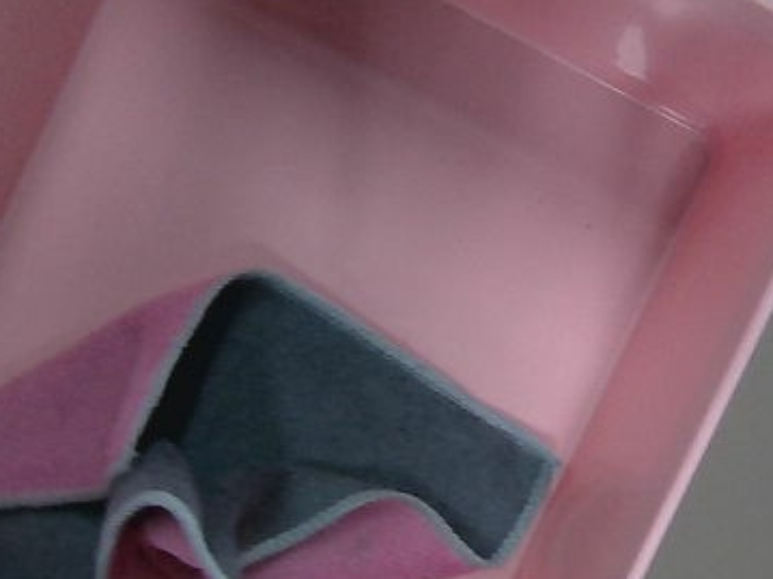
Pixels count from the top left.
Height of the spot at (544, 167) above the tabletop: 0.0in
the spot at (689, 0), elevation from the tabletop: 3.2in
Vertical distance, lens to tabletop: 14.9in
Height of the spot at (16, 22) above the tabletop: 1.8in
